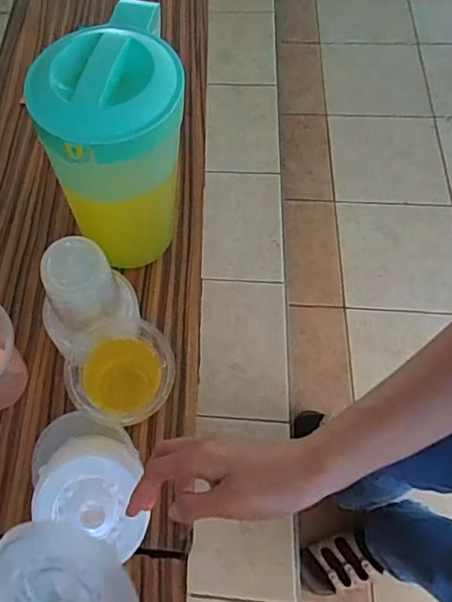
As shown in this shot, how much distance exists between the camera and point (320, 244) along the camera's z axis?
1.406 metres

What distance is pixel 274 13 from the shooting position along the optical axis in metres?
1.573

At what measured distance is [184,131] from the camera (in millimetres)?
651

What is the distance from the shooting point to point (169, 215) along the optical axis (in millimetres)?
592

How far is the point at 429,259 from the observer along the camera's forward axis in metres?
1.395

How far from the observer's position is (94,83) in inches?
14.55

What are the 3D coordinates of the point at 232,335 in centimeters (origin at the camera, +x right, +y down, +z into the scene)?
(0.8, 6.7, 118.1)

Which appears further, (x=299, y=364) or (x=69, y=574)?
(x=299, y=364)

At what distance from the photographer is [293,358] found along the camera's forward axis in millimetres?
1290

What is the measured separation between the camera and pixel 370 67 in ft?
5.307

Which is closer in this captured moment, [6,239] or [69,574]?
[69,574]

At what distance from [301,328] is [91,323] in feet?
2.912

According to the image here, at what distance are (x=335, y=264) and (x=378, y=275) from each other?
10.1 centimetres

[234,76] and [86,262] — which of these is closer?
[86,262]

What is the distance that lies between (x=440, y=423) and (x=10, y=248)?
45.1 cm

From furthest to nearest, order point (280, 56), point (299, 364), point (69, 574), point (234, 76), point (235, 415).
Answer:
point (280, 56) → point (234, 76) → point (299, 364) → point (235, 415) → point (69, 574)

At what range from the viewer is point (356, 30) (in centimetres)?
168.5

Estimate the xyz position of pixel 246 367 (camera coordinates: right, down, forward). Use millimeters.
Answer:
(35, 131, 1164)

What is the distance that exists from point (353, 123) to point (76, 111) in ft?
4.325

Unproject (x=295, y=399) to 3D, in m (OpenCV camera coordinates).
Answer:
(0.143, 0.206, 1.253)

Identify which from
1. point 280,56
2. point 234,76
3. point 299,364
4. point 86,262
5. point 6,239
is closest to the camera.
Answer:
point 86,262

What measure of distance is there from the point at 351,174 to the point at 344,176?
1.9 centimetres

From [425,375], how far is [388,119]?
1335 millimetres
